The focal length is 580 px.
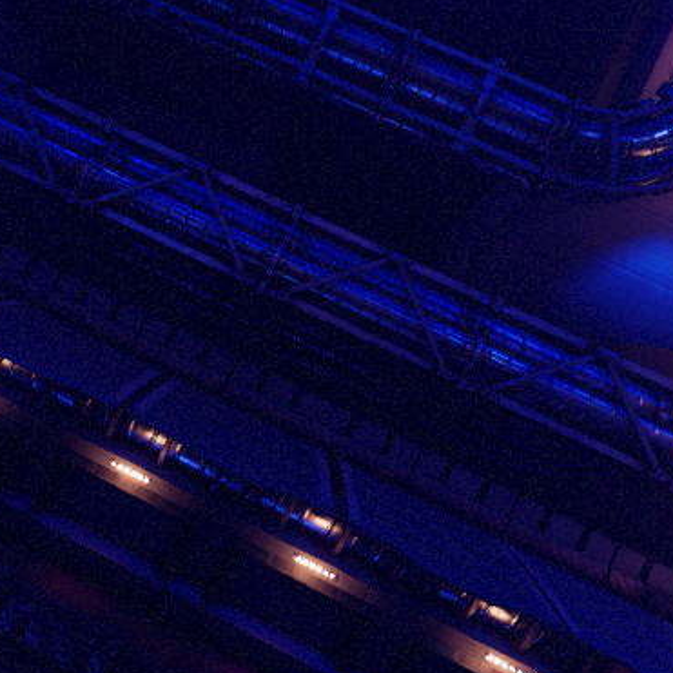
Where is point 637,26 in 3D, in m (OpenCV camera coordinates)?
(14.47, -15.23, 28.19)

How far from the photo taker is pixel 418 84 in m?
16.8

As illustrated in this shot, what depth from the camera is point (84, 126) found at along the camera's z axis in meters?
14.8

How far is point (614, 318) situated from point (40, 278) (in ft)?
70.2

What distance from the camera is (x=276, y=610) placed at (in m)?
16.3

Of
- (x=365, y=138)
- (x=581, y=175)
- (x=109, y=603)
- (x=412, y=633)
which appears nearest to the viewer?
(x=109, y=603)

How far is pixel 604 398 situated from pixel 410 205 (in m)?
23.9

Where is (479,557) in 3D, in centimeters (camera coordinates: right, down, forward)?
(266, 414, 1259)

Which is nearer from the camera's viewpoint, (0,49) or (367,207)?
(0,49)

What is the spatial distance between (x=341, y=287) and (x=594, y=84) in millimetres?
22528

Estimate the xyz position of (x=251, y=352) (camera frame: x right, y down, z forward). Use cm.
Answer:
(-285, 40, 1891)

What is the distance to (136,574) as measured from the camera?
15.3m

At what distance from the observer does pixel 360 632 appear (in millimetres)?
15938

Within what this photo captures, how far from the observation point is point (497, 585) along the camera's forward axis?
38.5ft

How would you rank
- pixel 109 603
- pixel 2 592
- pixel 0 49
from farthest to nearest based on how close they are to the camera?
pixel 0 49
pixel 109 603
pixel 2 592

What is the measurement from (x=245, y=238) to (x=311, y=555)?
8.00m

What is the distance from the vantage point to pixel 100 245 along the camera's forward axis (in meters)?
14.5

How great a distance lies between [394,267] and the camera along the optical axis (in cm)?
1576

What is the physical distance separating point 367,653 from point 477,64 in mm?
16134

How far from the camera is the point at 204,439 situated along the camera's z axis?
10982 mm

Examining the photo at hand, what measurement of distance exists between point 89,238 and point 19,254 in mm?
1934

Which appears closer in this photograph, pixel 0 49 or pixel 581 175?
pixel 581 175

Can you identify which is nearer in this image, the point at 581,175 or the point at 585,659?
the point at 585,659
